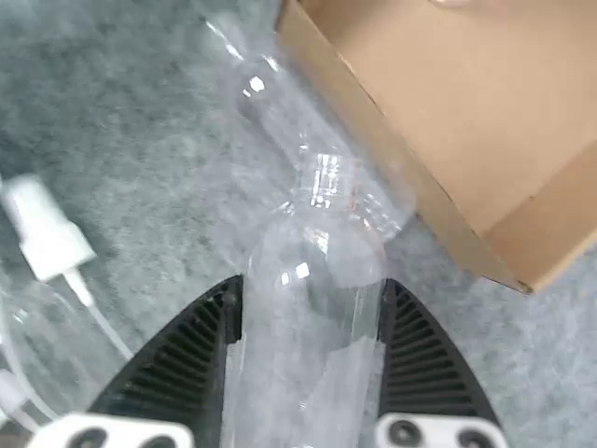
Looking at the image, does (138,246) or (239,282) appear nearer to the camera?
(239,282)

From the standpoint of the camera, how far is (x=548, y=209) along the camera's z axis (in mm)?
199

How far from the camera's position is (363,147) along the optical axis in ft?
0.691

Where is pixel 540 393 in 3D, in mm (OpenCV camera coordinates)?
(146, 102, 251)

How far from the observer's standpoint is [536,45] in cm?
21.4

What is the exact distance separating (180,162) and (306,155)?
0.199ft

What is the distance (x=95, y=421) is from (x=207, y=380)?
0.088ft

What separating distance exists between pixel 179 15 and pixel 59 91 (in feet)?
0.210

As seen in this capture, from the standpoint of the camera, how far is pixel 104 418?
75mm

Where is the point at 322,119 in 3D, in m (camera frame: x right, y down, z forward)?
(0.013, -0.050, 0.208)

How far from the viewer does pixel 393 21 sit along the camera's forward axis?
0.667ft

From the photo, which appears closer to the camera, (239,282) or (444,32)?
(239,282)

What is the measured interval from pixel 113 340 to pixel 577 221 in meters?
0.215

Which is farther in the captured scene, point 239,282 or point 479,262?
point 479,262

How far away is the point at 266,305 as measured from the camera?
12.9cm

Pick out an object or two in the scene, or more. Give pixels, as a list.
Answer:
- clear bottle [312, 327]

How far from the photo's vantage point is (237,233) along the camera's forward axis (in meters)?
0.208

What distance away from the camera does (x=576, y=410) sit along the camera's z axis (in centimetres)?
25.7
